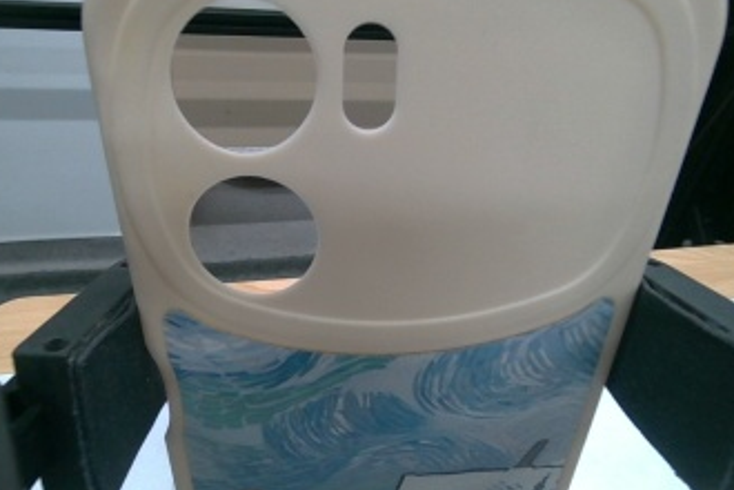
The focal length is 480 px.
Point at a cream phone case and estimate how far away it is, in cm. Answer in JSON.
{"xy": [417, 199], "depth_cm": 6.3}
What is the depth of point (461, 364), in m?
0.072
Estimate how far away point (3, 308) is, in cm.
35.3
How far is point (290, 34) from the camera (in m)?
0.898
